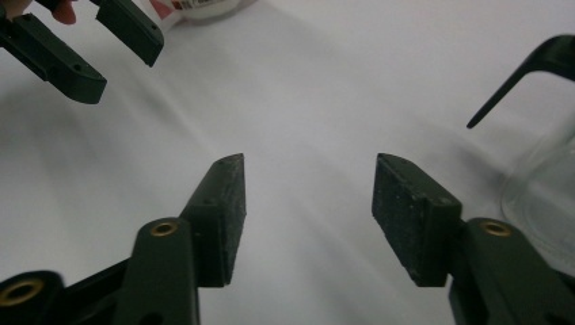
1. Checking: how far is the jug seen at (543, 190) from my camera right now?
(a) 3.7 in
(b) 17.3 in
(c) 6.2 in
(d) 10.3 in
(c) 6.2 in
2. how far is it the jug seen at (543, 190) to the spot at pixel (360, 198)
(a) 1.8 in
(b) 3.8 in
(b) 3.8 in
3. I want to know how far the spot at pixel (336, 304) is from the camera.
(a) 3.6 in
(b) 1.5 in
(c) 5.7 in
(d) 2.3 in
(c) 5.7 in
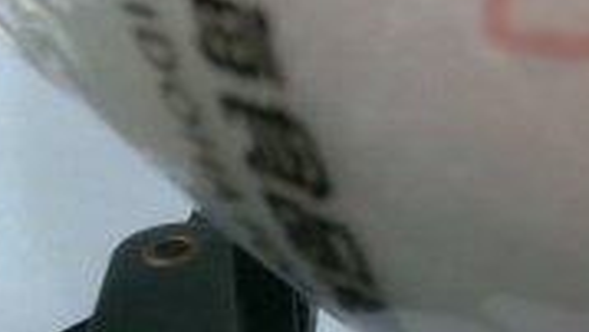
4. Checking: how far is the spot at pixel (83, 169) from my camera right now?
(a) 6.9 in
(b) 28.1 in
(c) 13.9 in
(a) 6.9 in
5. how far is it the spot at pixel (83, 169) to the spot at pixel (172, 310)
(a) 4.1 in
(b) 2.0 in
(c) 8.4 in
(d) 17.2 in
(a) 4.1 in
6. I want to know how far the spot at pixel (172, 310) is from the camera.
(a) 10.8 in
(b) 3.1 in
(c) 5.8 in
(b) 3.1 in
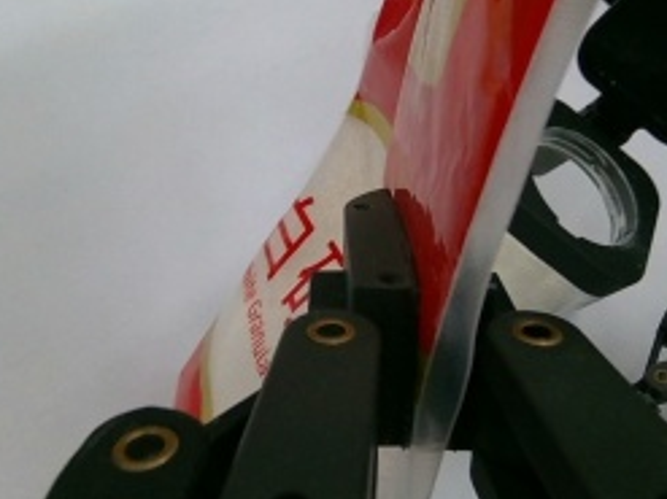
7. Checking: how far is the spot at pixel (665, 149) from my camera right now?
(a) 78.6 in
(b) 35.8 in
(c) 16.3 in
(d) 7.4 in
(c) 16.3 in
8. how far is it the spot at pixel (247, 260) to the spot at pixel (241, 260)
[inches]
0.1 in.
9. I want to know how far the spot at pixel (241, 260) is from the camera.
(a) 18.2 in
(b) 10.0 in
(b) 10.0 in
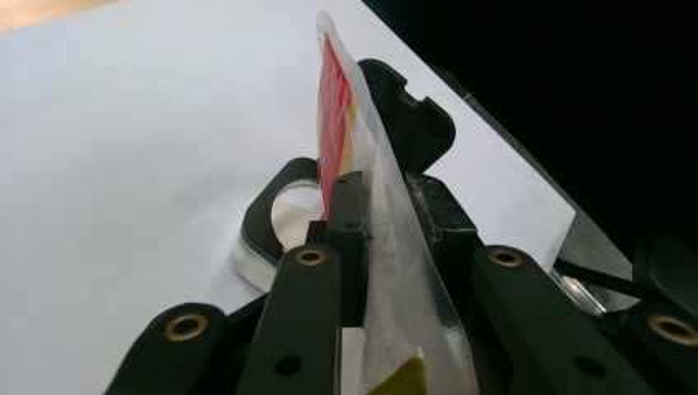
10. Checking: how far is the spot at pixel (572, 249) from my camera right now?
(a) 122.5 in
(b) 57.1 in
(b) 57.1 in
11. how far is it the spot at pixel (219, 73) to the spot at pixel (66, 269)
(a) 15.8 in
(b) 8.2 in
(b) 8.2 in
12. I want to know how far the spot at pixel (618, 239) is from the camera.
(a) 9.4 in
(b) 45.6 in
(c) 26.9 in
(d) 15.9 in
(b) 45.6 in
